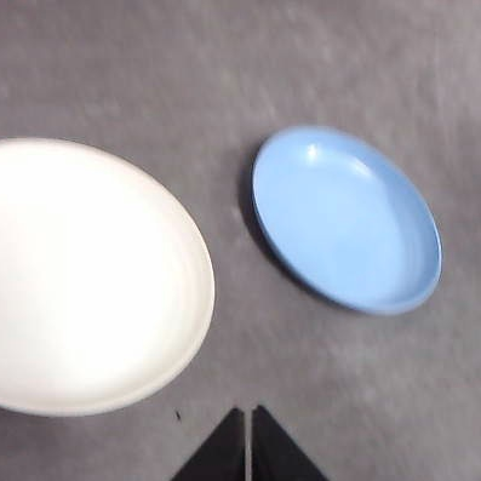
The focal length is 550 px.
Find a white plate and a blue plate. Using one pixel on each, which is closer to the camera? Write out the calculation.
White plate: pixel (47, 273), depth ≈ 37.0 cm
Blue plate: pixel (343, 217), depth ≈ 52.4 cm
Compare the depths: 37.0 < 52.4
Closer to the camera: white plate
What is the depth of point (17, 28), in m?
0.466
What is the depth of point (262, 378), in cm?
40.7
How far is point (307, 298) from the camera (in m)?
0.461
